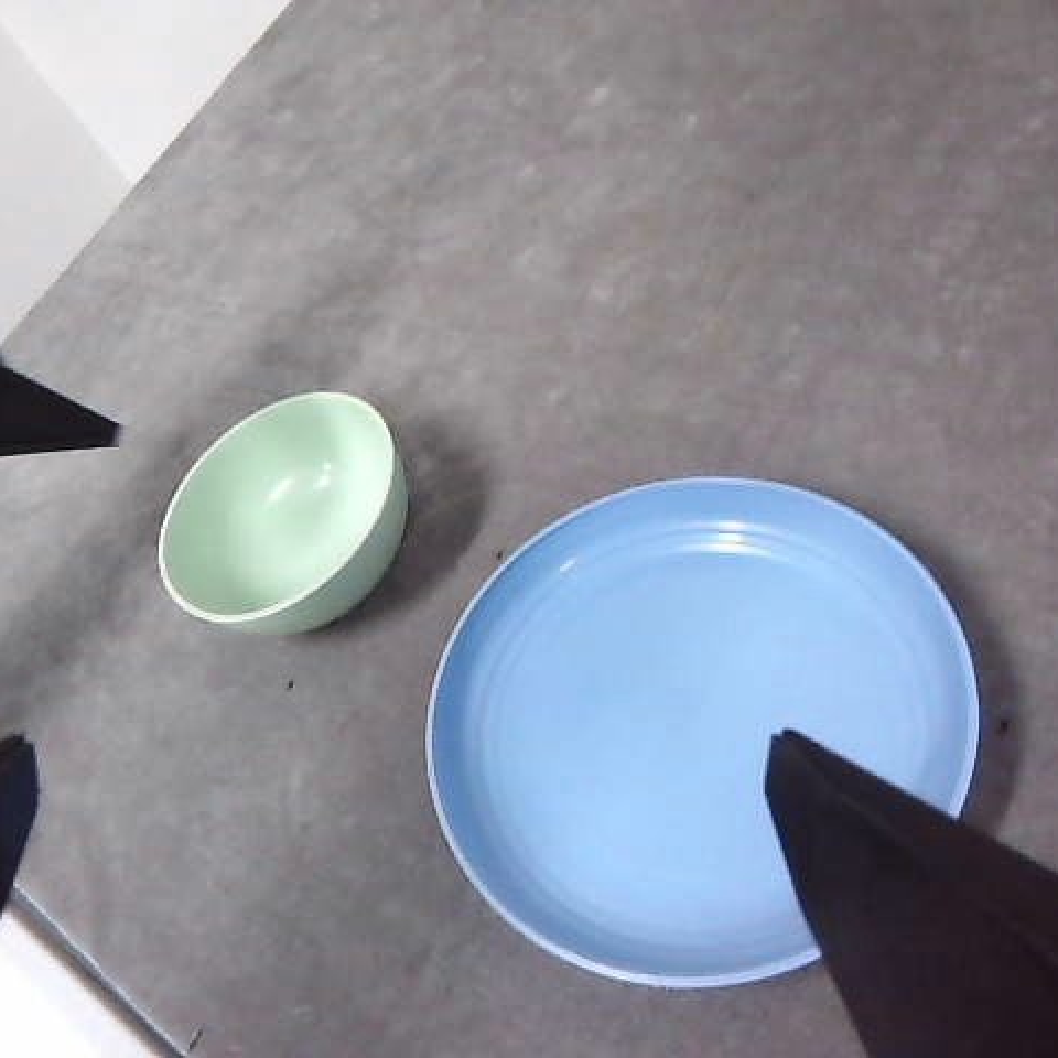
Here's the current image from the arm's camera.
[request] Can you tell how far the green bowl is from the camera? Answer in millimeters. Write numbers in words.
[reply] Five hundred fifty-four millimetres
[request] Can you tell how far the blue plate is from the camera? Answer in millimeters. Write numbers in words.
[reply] Four hundred five millimetres
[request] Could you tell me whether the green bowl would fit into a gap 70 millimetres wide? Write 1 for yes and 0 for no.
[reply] 0
